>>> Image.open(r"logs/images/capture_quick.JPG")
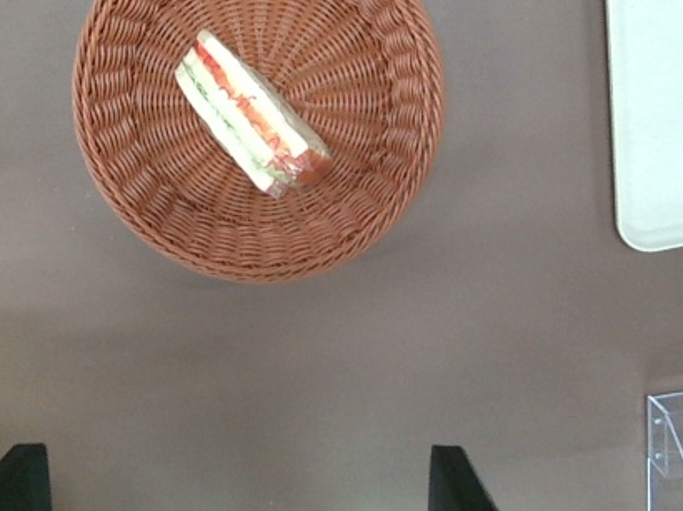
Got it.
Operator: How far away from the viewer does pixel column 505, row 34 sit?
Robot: 55.1 cm
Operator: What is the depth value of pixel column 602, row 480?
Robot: 70.6 cm
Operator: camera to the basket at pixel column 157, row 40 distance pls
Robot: 51.9 cm
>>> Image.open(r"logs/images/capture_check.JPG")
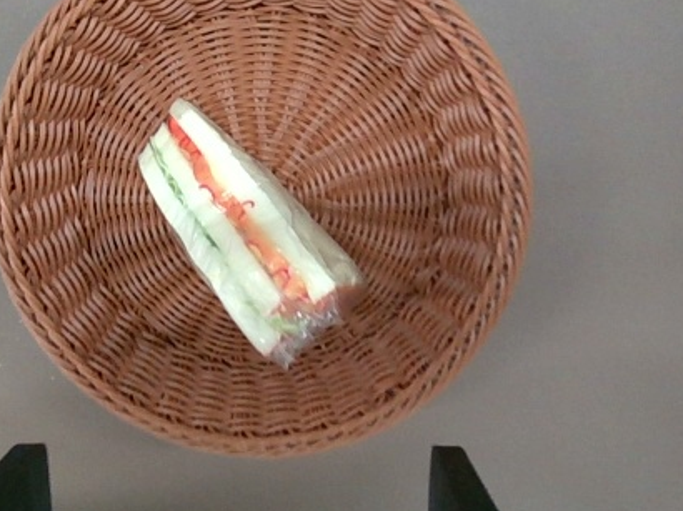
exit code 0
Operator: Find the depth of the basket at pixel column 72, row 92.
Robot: 34.4 cm
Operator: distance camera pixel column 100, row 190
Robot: 37.5 cm
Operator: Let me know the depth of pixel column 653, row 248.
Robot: 42.2 cm
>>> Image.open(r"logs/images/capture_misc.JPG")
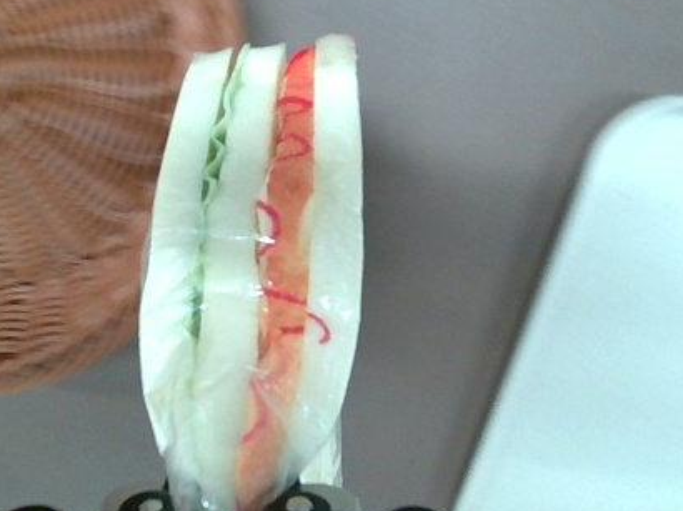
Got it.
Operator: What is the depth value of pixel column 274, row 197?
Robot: 14.8 cm
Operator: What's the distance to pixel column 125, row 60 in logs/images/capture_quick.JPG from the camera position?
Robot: 51.5 cm
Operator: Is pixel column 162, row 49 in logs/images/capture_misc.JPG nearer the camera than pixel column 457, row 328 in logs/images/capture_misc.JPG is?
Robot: yes
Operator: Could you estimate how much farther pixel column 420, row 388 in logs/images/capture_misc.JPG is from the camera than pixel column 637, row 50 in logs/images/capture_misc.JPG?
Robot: 5.3 cm
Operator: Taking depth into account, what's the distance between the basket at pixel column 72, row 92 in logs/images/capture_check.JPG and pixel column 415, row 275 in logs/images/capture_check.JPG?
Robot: 22.6 cm
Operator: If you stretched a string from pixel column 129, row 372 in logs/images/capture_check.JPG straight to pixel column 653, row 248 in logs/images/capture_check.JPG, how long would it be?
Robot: 33.4 cm
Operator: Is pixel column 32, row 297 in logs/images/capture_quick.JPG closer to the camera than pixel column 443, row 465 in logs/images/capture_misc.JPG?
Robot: no
